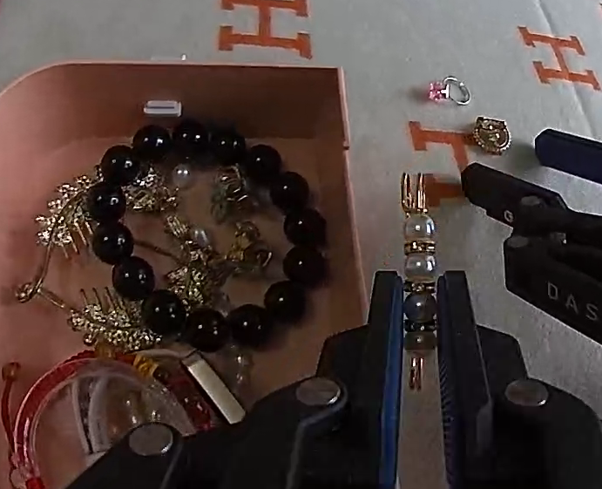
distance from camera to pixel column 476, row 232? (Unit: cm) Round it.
22

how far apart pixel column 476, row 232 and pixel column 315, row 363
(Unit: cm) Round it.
9

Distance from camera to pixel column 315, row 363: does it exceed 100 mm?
Yes.

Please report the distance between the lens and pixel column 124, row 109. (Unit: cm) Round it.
19

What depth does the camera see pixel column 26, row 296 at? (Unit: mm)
173

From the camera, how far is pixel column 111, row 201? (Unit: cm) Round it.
18

